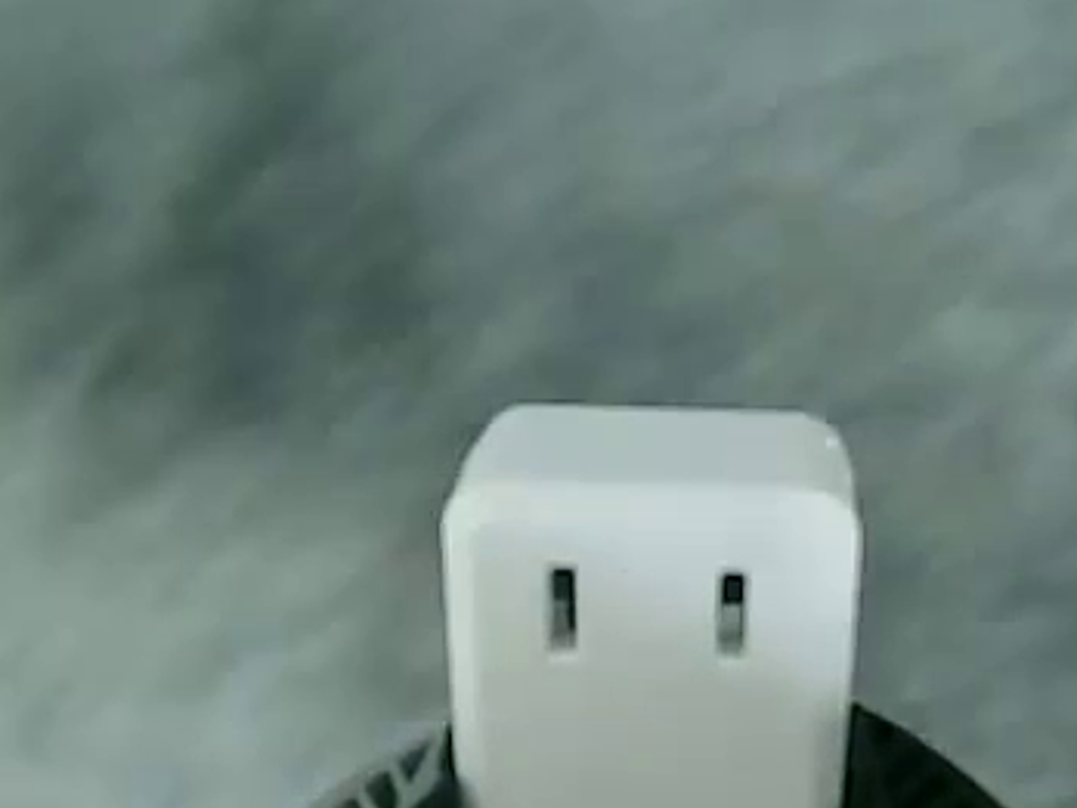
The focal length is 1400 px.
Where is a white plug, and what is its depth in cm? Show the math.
Position in the image: (654, 568)
Opposite edges: (453, 729), (846, 729)
Apparent size = 846 - 453 = 393 px
Real size: about 3.2 cm
Depth = focal length * real size / apparent size = 1400 * 3.2 / 393 = 11.4 cm
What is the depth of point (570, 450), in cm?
11.0
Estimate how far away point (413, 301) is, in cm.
13.7
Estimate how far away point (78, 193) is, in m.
0.132
